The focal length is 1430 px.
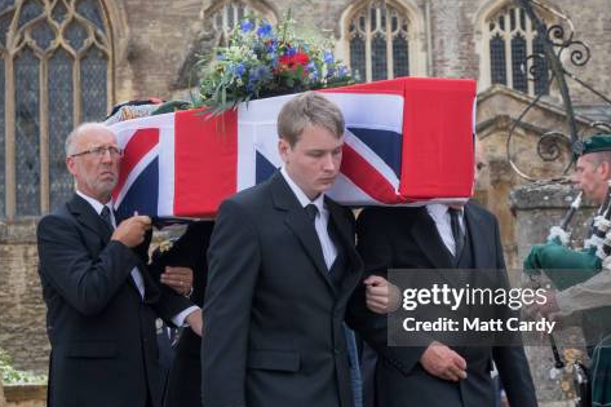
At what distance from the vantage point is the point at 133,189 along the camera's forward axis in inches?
287

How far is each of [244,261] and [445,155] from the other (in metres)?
1.14

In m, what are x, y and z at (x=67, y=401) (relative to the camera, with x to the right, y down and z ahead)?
(-1.08, 0.90, 6.47)

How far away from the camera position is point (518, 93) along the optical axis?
2904 cm

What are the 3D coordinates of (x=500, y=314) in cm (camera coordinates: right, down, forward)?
(86, 49, 628)

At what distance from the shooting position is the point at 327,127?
18.4 feet

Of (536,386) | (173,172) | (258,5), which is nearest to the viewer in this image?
(173,172)

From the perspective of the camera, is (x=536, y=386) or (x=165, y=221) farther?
(x=536, y=386)

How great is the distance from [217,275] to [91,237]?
1.37 m

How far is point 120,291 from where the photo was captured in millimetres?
6694

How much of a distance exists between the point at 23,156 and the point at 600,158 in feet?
54.9

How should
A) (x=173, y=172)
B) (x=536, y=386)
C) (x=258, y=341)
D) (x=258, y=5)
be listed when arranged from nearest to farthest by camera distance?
(x=258, y=341)
(x=173, y=172)
(x=536, y=386)
(x=258, y=5)

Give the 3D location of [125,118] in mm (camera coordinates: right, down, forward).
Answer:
(-956, -454, 7619)

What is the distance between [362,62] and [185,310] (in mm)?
33289

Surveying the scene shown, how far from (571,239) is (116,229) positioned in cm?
382

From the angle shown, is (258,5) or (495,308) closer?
(495,308)

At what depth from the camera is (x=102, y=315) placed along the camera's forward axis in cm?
661

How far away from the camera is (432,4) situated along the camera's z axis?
3979cm

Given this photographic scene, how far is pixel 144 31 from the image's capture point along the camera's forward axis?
72.7ft

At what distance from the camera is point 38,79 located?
76.2ft

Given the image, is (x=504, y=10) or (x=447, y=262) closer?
(x=447, y=262)

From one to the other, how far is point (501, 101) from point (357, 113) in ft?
75.0

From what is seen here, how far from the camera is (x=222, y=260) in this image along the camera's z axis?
18.3ft
